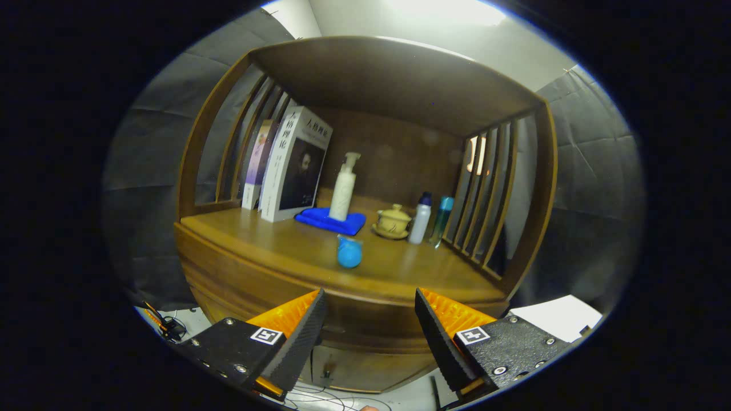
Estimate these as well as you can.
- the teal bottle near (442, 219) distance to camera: 17.1 inches
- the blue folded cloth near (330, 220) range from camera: 15.1 inches
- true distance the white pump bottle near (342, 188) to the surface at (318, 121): 7.3 inches
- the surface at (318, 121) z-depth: 13.9 inches
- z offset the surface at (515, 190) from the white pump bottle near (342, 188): 17.6 inches
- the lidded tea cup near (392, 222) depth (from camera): 15.9 inches
